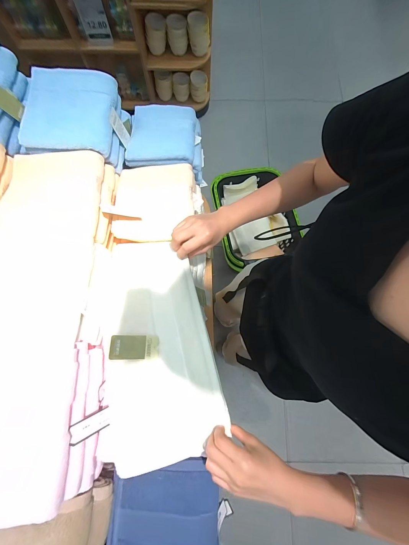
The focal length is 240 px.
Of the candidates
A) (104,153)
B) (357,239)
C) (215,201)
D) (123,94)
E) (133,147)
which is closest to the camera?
(357,239)

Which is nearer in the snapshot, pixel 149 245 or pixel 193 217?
pixel 193 217

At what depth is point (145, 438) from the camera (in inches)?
14.05

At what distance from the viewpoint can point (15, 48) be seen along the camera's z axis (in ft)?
3.87

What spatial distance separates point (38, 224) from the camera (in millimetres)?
428

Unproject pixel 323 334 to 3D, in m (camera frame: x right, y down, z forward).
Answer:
(0.123, 0.064, 0.244)

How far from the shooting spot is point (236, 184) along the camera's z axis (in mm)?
1233

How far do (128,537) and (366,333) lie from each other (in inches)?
18.81

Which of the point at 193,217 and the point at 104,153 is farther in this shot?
the point at 104,153

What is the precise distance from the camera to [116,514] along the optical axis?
38.3cm

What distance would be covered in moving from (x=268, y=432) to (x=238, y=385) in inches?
11.59

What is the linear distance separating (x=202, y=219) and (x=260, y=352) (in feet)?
0.88

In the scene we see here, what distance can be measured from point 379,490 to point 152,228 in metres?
0.55

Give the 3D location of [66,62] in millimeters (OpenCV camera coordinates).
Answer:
(-791, -1206, 1352)

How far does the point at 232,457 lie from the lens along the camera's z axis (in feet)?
1.04

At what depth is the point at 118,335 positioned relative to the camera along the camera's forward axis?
41.1 centimetres

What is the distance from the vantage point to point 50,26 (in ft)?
4.38

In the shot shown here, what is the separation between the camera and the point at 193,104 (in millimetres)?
1715

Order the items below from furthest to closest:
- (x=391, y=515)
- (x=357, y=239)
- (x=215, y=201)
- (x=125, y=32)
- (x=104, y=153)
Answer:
(x=125, y=32) > (x=215, y=201) > (x=104, y=153) > (x=391, y=515) > (x=357, y=239)

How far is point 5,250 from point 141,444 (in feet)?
1.29

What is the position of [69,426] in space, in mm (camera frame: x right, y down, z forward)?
(-187, 214, 327)

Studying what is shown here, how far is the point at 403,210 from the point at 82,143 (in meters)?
0.53

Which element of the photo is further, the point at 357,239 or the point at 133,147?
the point at 133,147
